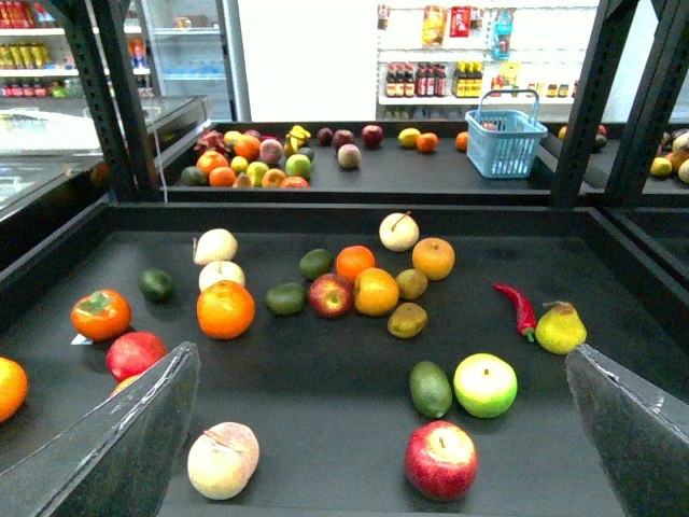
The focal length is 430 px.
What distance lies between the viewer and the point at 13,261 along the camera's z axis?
2.844ft

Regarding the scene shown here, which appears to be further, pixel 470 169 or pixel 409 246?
pixel 470 169

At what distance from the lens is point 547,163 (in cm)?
137.6

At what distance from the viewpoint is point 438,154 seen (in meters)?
1.653

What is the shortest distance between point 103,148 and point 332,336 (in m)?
0.729

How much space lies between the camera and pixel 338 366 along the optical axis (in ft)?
2.238

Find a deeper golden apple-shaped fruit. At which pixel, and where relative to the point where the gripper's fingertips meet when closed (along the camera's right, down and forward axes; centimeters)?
[433,257], offset (17.2, -3.4, 77.2)

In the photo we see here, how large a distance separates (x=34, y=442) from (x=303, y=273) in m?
0.511

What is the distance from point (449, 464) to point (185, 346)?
446 millimetres

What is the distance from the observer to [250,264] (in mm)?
968

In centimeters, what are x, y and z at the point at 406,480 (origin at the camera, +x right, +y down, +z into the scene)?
(7.4, 26.2, 51.5)

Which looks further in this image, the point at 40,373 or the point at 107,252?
the point at 107,252

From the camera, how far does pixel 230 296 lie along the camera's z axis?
2.333 ft

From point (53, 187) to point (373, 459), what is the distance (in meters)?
0.930

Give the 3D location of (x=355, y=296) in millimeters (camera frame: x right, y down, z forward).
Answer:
(20, 61, 790)

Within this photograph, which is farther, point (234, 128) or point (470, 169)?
point (234, 128)

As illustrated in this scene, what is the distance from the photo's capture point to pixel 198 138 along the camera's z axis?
5.560 ft

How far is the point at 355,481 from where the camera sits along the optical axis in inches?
20.34
